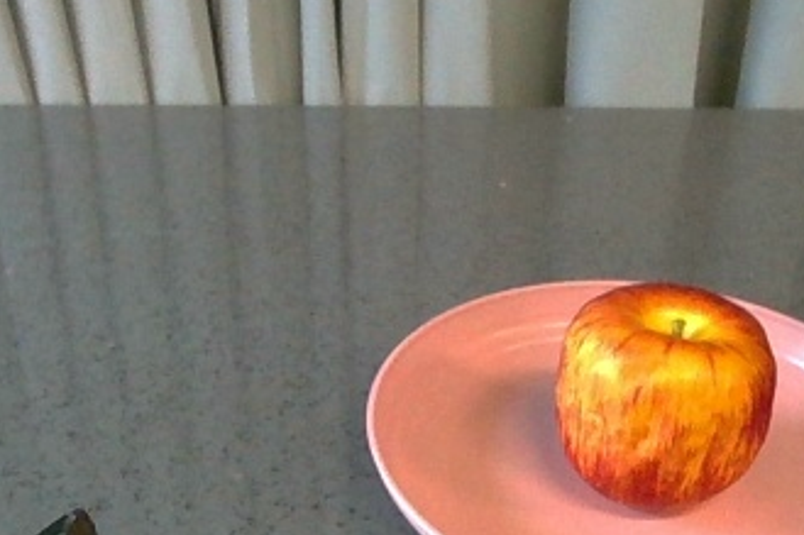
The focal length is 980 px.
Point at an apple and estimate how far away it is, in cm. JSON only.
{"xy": [665, 384], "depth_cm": 28.9}
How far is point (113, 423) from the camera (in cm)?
37.5
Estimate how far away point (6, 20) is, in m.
0.69
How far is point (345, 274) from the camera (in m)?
0.49
